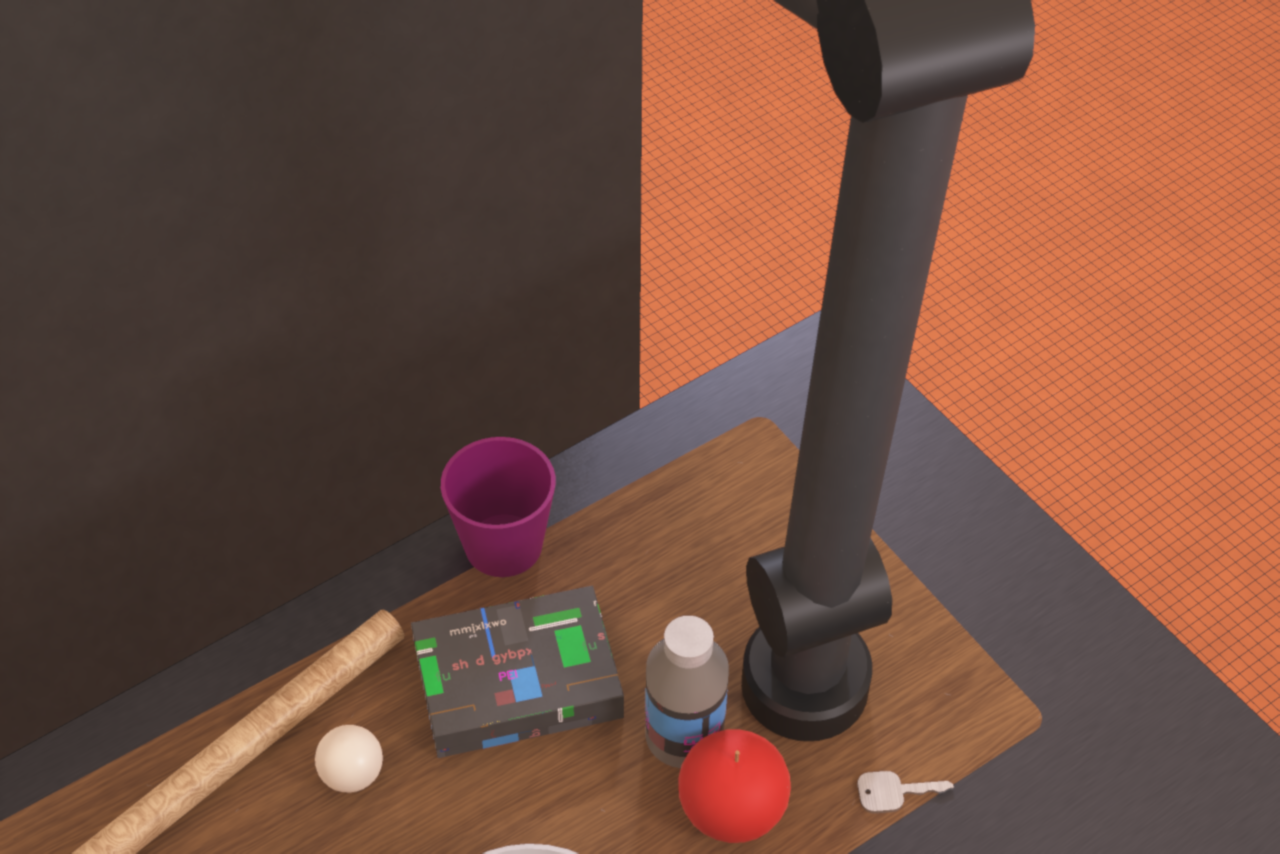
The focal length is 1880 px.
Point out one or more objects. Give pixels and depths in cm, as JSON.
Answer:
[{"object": "bottle", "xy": [684, 690], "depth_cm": 116.5}, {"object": "ball", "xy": [348, 758], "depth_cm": 119.2}]

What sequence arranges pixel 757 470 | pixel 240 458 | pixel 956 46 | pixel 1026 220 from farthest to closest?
pixel 1026 220
pixel 240 458
pixel 757 470
pixel 956 46

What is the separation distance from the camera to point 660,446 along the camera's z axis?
1.401m

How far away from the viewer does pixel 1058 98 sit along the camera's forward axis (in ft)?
9.461

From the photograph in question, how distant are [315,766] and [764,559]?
32.9 cm

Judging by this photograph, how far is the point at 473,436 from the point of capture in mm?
1805

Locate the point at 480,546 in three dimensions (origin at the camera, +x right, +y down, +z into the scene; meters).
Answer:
(-0.109, 0.082, 1.289)

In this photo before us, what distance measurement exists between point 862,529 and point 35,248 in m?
0.634

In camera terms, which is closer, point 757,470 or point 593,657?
point 593,657

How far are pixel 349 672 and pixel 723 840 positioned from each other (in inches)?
10.84

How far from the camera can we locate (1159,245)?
2688 mm

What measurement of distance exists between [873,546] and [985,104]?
1.844 m

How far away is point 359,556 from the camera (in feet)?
5.980

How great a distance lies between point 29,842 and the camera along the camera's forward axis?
119.8 centimetres

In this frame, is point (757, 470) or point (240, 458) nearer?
point (757, 470)

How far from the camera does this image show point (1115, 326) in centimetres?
259.1

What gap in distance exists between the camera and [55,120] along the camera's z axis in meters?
1.268

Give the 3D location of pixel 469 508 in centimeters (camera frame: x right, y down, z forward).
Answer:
(-12.1, 5.8, 133.4)
